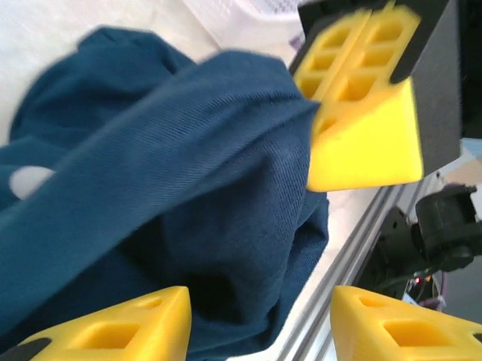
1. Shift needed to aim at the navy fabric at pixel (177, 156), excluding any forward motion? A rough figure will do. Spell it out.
twenty-two millimetres to the left and forty-one millimetres up
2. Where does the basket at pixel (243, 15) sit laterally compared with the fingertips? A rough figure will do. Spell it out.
twenty millimetres to the left
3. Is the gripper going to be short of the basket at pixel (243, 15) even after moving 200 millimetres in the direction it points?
yep
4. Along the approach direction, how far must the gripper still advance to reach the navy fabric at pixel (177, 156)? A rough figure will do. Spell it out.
twelve millimetres
